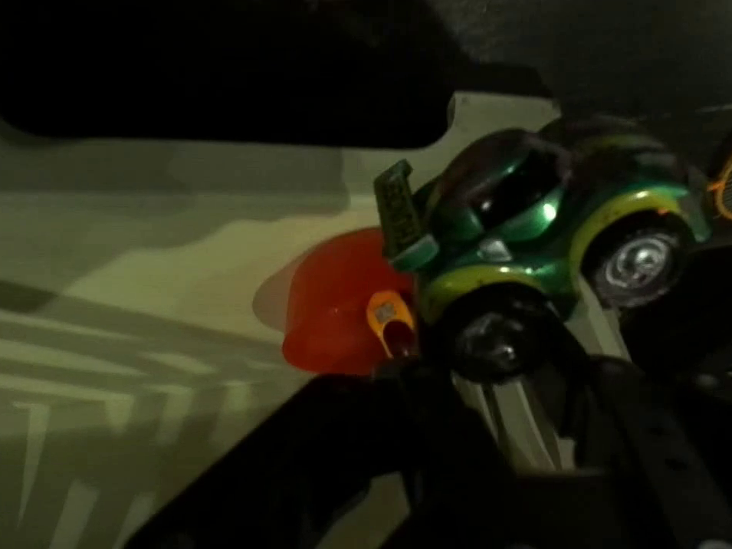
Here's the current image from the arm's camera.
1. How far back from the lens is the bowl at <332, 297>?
12.0 inches
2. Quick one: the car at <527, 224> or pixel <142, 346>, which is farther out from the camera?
pixel <142, 346>
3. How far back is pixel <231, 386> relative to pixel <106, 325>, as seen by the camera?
4.9 inches
